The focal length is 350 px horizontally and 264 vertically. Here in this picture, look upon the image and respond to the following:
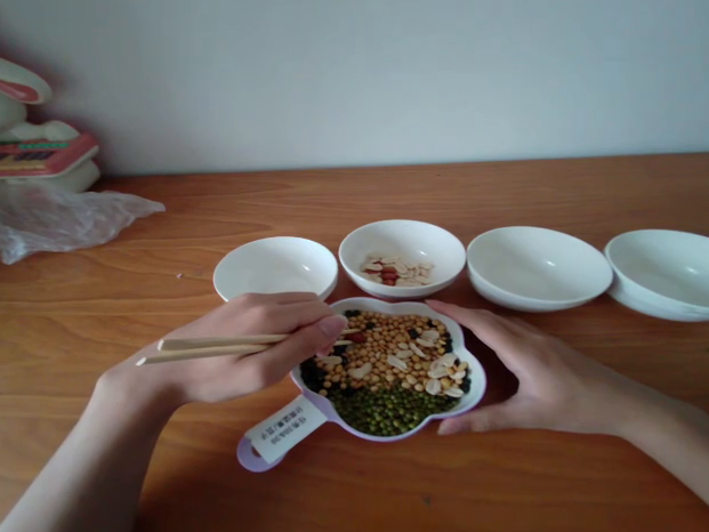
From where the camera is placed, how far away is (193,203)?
20.13 inches

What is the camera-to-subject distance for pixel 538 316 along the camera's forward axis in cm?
34.5

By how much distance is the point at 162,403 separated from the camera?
18.8 centimetres

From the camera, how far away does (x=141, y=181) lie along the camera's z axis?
0.554 meters

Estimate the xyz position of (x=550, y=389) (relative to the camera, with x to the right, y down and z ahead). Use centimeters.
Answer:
(13.0, 11.0, 25.2)

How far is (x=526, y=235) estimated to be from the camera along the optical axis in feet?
1.154

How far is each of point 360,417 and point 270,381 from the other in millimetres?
96

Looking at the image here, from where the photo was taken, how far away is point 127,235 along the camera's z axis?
0.456 m

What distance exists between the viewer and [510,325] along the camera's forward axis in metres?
0.288

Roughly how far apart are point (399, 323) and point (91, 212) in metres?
0.418

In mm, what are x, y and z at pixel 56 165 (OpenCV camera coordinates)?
(-389, -175, 427)

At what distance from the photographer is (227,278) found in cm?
32.6

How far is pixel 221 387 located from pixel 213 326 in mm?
46

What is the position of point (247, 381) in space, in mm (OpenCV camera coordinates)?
(-59, 83, 188)

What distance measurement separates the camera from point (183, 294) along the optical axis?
37.3 cm

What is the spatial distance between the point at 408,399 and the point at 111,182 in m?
0.602

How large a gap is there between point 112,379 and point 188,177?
484 millimetres
